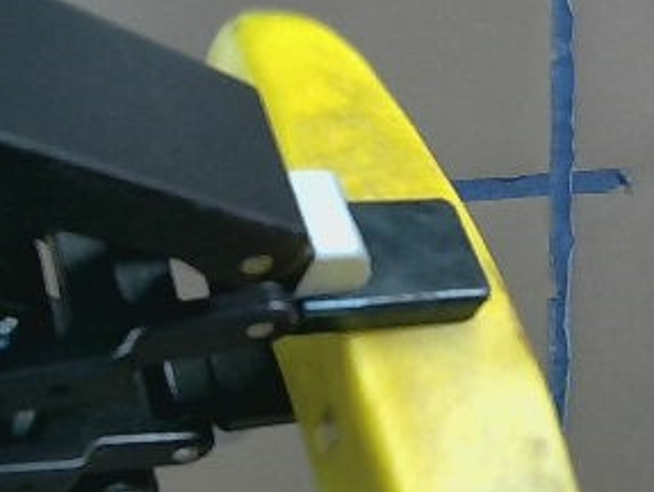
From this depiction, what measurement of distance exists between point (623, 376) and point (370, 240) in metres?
0.27

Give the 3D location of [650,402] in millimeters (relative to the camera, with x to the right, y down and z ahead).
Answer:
(118, 57, 386)

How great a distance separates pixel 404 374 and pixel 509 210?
29.4 cm

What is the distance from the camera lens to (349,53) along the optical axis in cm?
19.3

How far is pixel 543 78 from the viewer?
44.6 centimetres

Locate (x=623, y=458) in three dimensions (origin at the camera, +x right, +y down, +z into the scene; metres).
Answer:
(0.107, 0.077, 0.383)

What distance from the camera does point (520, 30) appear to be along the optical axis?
1.501 feet

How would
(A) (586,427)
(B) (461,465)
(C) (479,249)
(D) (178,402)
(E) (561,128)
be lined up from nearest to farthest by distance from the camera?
(B) (461,465) < (C) (479,249) < (D) (178,402) < (A) (586,427) < (E) (561,128)

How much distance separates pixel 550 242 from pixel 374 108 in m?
0.26

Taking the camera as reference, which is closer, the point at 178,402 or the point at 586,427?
the point at 178,402

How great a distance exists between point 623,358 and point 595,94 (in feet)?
0.36

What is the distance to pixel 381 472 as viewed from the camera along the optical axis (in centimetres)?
13.7

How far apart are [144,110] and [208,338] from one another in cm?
3.8

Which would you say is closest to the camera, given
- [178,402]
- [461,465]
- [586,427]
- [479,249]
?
[461,465]

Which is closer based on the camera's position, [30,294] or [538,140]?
[30,294]

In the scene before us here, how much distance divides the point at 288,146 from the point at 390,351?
3.9 cm

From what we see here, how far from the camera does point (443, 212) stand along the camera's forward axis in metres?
0.16

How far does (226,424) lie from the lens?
0.19m

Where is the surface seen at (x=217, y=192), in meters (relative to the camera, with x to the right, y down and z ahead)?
(-0.013, -0.007, 0.129)

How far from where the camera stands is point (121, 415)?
176 millimetres

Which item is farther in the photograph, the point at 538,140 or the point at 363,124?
the point at 538,140

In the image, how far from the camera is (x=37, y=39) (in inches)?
5.37

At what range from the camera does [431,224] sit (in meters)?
0.16
